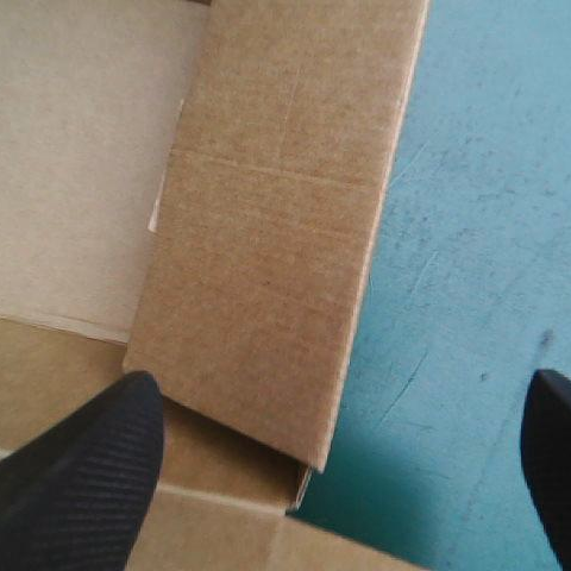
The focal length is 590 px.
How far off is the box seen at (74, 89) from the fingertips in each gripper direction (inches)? 5.2 left, 1.8 up, 8.2 forward
